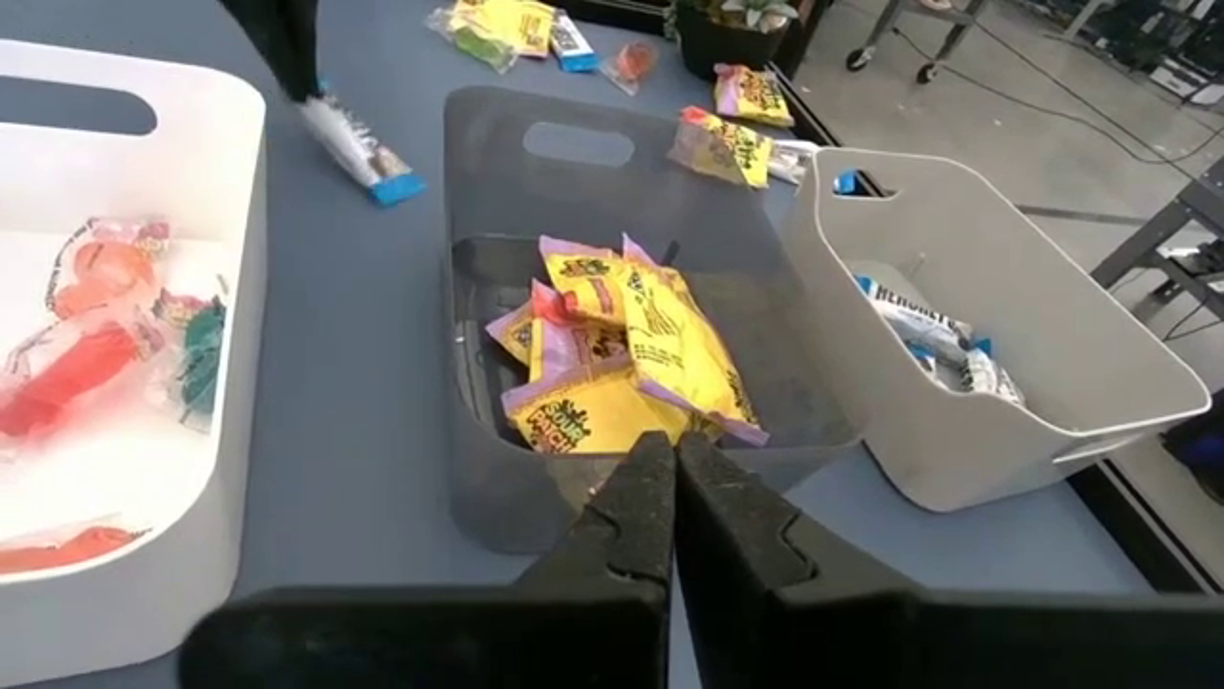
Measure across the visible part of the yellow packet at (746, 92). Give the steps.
True span: about 6.3 cm
Edge pixels: (715, 87), (785, 100)
Span in the image = sqrt((785 - 715)^2 + (100 - 87)^2) = 71 px
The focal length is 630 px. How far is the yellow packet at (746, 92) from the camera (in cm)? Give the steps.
Distance from the camera = focal length * true span / span in the image = 630 * 6.3 / 71 = 55.9 cm
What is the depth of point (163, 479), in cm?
20.3
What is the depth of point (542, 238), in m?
0.32
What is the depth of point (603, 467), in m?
0.18
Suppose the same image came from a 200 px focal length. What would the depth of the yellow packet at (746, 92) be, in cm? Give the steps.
Distance from the camera = focal length * true span / span in the image = 200 * 6.3 / 71 = 17.7 cm
